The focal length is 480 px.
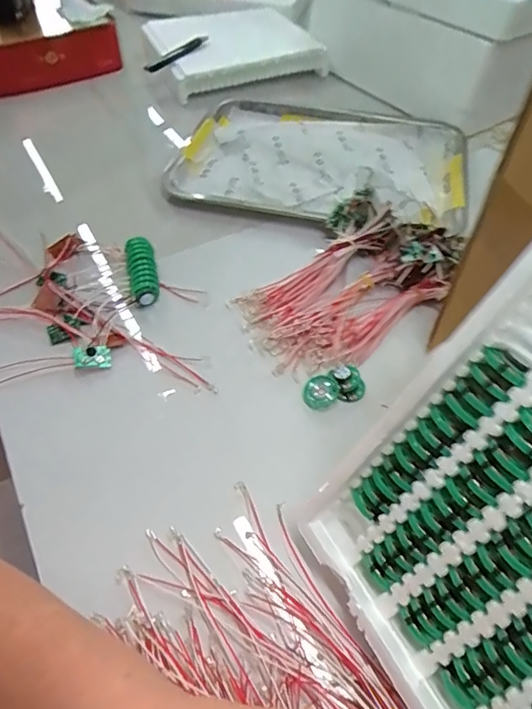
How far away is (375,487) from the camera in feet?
0.949

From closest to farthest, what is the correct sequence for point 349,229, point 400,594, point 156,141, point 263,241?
point 400,594 < point 349,229 < point 263,241 < point 156,141

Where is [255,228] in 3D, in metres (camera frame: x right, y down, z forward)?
(-0.012, -0.143, 0.546)

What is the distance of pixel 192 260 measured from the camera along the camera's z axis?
20.98 inches

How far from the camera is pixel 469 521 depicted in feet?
0.812

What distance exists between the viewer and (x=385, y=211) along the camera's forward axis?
473 millimetres

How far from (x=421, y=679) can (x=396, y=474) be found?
0.108 meters

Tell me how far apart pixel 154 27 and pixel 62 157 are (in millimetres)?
263

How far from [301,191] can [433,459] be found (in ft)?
1.289

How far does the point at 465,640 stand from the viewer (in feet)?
0.811

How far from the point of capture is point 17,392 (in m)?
0.412

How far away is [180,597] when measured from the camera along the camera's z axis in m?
0.300

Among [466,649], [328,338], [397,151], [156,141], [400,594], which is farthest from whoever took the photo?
[156,141]

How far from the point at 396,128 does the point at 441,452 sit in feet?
1.700

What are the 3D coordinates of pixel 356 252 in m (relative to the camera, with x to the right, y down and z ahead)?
(0.093, -0.105, 0.491)

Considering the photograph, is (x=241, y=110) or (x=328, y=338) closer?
(x=328, y=338)

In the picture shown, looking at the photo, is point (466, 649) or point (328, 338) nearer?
point (466, 649)

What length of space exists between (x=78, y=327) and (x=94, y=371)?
0.057 meters

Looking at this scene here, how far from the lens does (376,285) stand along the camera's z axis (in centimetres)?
46.6

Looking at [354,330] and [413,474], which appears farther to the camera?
[354,330]

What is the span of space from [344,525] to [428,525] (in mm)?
75

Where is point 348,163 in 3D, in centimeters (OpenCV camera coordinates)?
(10.0, -23.0, 58.0)

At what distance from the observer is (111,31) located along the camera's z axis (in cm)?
76.4
